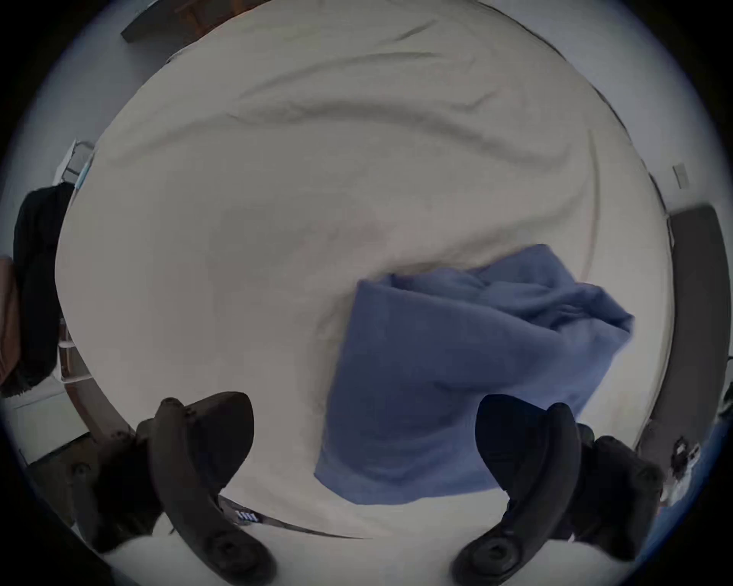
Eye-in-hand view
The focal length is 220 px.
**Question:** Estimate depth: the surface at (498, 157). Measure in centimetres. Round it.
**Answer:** 16 centimetres

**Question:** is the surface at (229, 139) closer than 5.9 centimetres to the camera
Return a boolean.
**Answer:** false

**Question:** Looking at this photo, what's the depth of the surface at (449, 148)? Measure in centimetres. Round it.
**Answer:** 15 centimetres

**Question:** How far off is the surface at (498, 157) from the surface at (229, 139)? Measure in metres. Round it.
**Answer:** 0.25 metres

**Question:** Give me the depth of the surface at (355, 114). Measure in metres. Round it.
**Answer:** 0.14 metres

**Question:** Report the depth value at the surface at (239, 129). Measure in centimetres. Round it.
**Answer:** 13 centimetres

